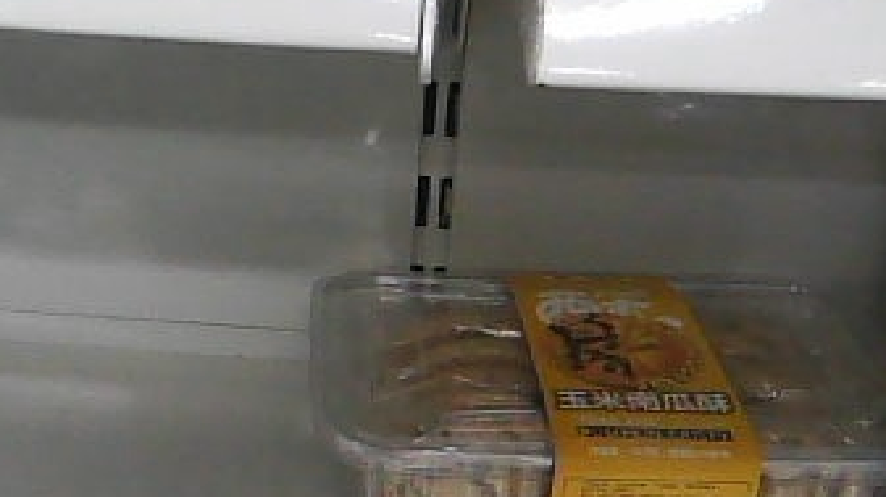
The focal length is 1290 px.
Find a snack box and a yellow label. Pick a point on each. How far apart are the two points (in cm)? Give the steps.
Snack box: pixel (429, 398), depth ≈ 49.1 cm
Yellow label: pixel (658, 445), depth ≈ 45.5 cm
Gap in the image plane ≈ 7.9 cm
Depth gap = 49.1 - 45.5 = 3.6 cm
Distance = √(gap in the image plane² + depth gap²) = √(7.9² + 3.6²) = 8.7 cm
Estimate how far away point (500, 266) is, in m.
0.67
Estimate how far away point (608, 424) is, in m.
0.46
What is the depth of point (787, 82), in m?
0.23
